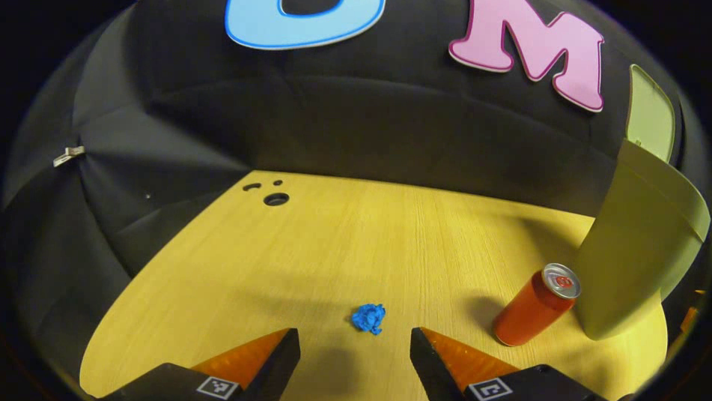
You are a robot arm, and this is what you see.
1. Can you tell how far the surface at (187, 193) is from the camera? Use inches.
20.2 inches
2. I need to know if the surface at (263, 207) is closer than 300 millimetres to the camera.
nope
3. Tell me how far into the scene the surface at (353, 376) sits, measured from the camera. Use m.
0.178 metres
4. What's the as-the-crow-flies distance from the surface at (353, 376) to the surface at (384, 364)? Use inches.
1.4 inches
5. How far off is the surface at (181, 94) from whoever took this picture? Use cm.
38.2 centimetres
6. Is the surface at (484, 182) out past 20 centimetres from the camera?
yep
